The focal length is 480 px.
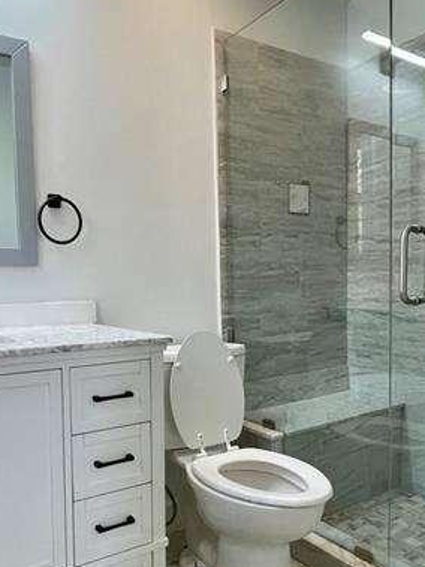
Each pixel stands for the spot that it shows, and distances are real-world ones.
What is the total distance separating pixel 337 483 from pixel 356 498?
11cm

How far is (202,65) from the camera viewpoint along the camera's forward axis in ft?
7.30

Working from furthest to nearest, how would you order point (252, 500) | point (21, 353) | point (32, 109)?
point (32, 109) > point (252, 500) > point (21, 353)

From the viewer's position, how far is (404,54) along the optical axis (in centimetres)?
243

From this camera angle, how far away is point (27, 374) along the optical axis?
1164 mm

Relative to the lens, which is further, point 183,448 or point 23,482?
point 183,448

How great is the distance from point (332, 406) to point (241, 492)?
1.07m

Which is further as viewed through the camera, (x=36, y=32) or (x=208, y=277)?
(x=208, y=277)

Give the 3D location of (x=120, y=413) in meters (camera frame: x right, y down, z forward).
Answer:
(-0.27, 0.38, 1.32)

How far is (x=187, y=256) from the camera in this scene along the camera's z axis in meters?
2.15

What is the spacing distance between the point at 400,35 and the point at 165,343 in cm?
192

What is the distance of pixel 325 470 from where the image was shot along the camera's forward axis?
2150 mm

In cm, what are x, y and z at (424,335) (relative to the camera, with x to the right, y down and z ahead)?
(97, 26, 238)

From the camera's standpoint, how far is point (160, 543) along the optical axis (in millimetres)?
1389

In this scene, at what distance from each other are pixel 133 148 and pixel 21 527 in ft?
4.75

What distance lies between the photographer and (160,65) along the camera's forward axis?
209 cm

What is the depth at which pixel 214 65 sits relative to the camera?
2260 millimetres

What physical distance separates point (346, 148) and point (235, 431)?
59.9 inches

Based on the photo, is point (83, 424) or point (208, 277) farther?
point (208, 277)

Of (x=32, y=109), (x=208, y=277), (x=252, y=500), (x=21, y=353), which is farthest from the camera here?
(x=208, y=277)

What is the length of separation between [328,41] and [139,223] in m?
1.38

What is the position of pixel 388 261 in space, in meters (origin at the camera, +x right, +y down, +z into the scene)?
(0.81, -0.09, 2.43)

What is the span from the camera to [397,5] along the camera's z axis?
93.8 inches
